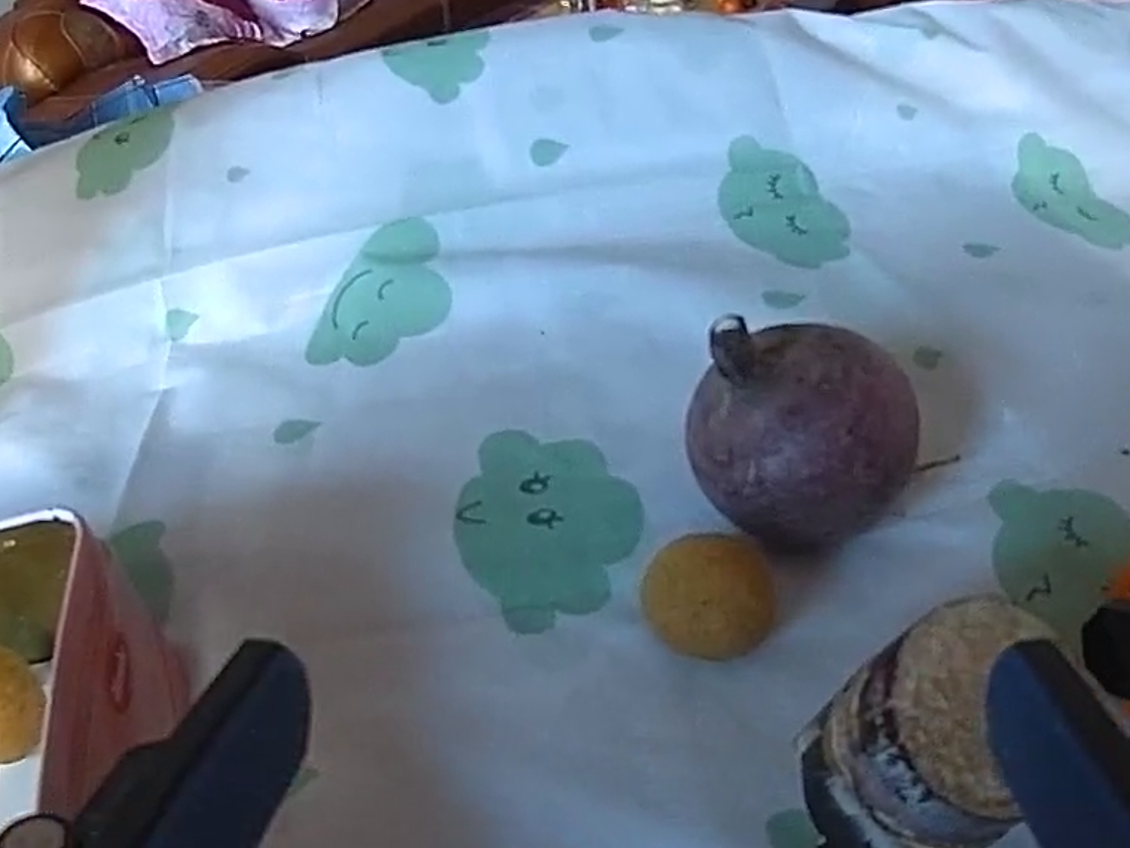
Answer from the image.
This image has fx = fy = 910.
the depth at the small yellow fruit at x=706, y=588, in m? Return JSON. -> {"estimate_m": 0.171}
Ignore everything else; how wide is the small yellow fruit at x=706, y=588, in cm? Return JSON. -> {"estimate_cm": 2.6}
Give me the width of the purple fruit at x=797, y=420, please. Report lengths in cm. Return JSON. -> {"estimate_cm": 5.0}
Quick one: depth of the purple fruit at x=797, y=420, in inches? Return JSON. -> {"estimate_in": 7.1}
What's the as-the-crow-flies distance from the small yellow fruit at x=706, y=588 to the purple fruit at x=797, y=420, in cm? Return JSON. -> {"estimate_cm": 3.8}
